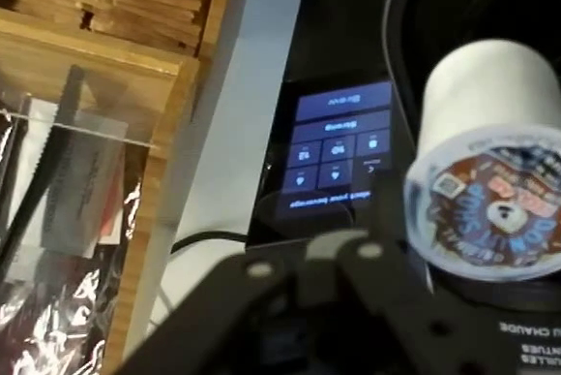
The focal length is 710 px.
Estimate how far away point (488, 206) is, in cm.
16.0
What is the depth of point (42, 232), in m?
0.321
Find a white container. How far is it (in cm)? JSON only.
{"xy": [508, 195], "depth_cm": 15.8}
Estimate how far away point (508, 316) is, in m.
0.228
